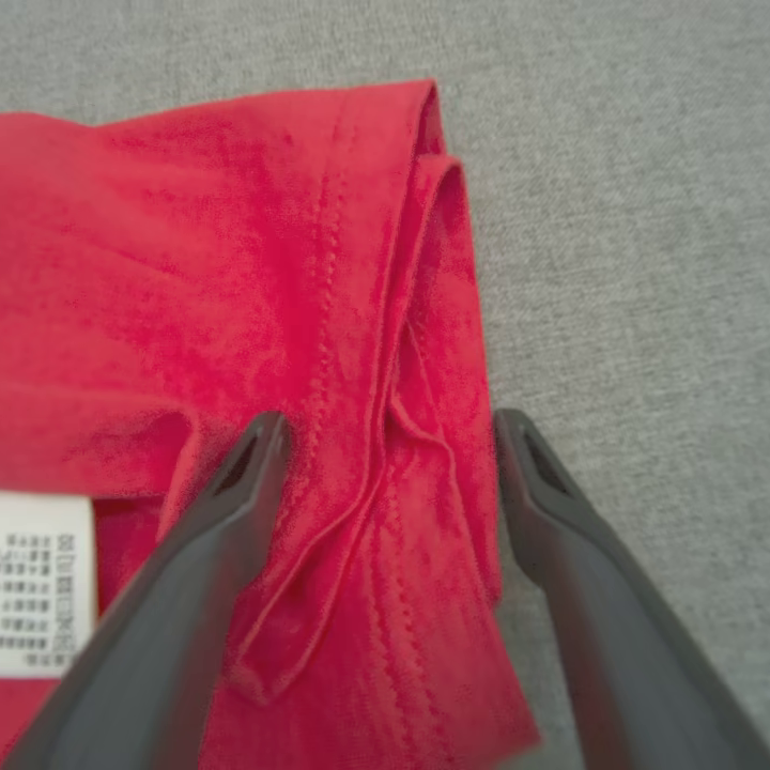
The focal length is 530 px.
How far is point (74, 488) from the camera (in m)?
0.091
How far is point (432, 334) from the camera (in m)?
0.101
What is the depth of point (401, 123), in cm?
10.3
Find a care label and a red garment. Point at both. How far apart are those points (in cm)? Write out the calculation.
Care label: pixel (19, 584), depth ~ 8.8 cm
Red garment: pixel (10, 297), depth ~ 10.0 cm
Offset in the image plane ~ 5.1 cm
Depth offset = 10.0 - 8.8 = 1.2 cm
Straight-line distance = sqrt(offset in the image plane**2 + depth offset**2) = sqrt(5.1**2 + 1.2**2) = 5.2 cm
